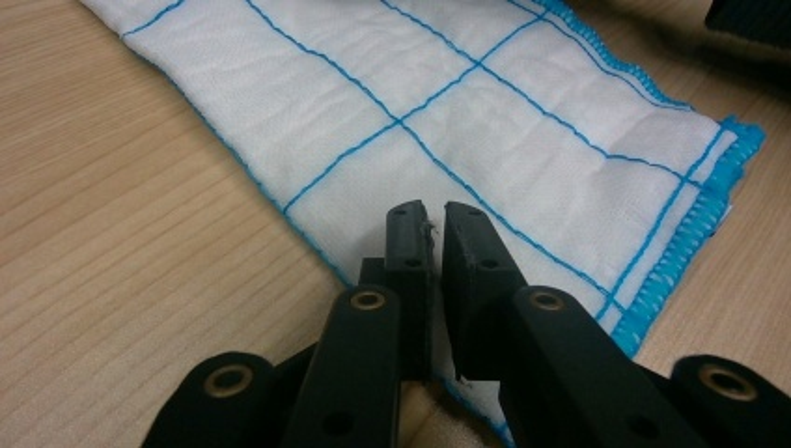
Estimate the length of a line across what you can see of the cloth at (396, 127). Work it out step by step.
Real span ≈ 18.5 cm
Edges: (160, 68), (724, 210)
Apparent span = √((724 − 160)² + (210 − 68)²) = 582 px
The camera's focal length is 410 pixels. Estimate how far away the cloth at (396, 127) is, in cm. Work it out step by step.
Depth = focal length × real span ÷ apparent span = 410 × 18.5 ÷ 582 = 13.0 cm
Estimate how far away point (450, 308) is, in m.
0.086
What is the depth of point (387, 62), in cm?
14.9
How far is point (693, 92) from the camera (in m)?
0.166
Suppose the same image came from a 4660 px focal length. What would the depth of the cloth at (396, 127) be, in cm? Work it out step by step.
Depth = focal length × real span ÷ apparent span = 4660 × 18.5 ÷ 582 = 148.1 cm
